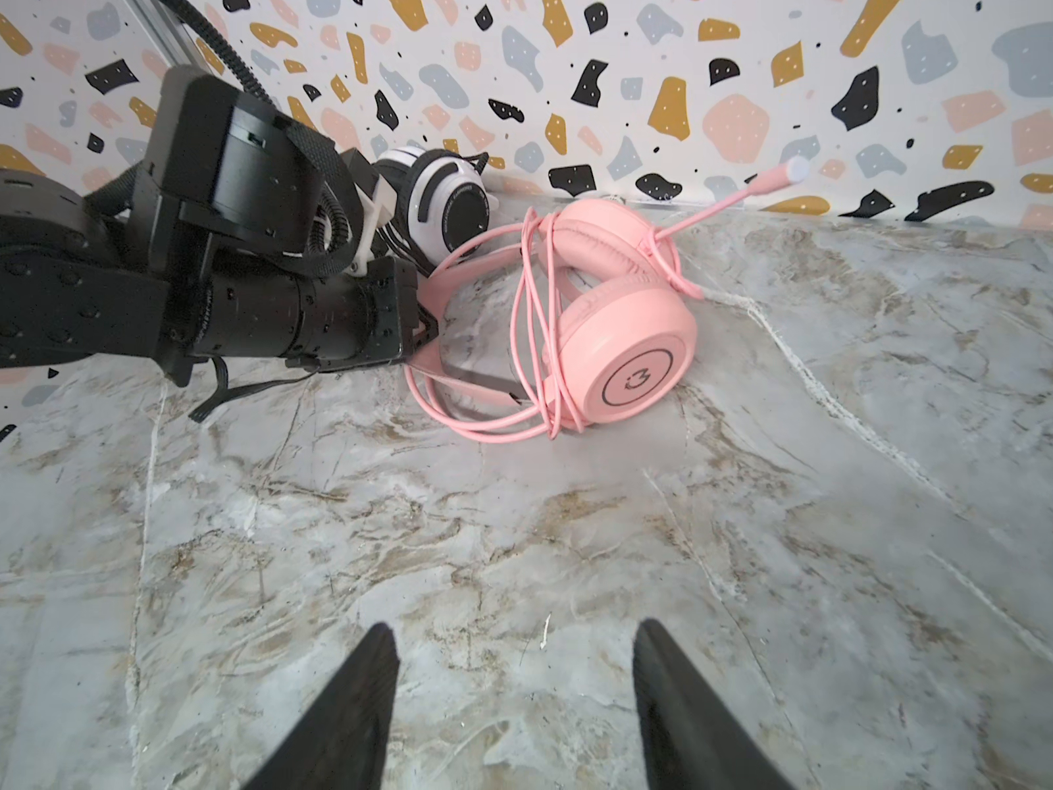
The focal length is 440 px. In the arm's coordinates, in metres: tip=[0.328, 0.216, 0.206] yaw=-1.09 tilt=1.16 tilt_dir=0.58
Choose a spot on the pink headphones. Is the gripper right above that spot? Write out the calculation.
Pink headphones: pixel (611, 360)
Going straight down, the gripper lands at: (586, 722)
Offset right in the image: about 0.039 m
Offset up in the image: about 0.160 m
Image right, in the arm's axes = (cos(yaw), sin(yaw)) = (cos(-1.09), sin(-1.09)) = (0.462, -0.887)
Image up, in the arm's axes = (-sin(yaw), cos(yaw)) = (0.887, 0.462)
Move = offset right * image right + offset up * image up = 0.039 * (0.462, -0.887) + 0.160 * (0.887, 0.462) = (0.160, 0.039) m
Goal = tip + move = (0.328, 0.216) + (0.160, 0.039) = (0.488, 0.255) m
Distance to move = sqrt(0.160^2 + 0.039^2) = 0.165 m
Lined up (within 0.02 m)? 0.165 >= 0.02, so no
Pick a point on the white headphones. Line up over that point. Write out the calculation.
White headphones: pixel (443, 207)
Going straight down, the gripper lands at: (586, 722)
Offset right in the image: about -0.084 m
Offset up in the image: about 0.361 m
Image right, in the arm's axes = (cos(yaw), sin(yaw)) = (cos(-1.09), sin(-1.09)) = (0.462, -0.887)
Image up, in the arm's axes = (-sin(yaw), cos(yaw)) = (0.887, 0.462)
Move = offset right * image right + offset up * image up = -0.084 * (0.462, -0.887) + 0.361 * (0.887, 0.462) = (0.281, 0.241) m
Goal = tip + move = (0.328, 0.216) + (0.281, 0.241) = (0.609, 0.457) m
Distance to move = sqrt(0.281^2 + 0.241^2) = 0.370 m
Lined up before moving (within 0.02 m)? 0.370 >= 0.02, so no
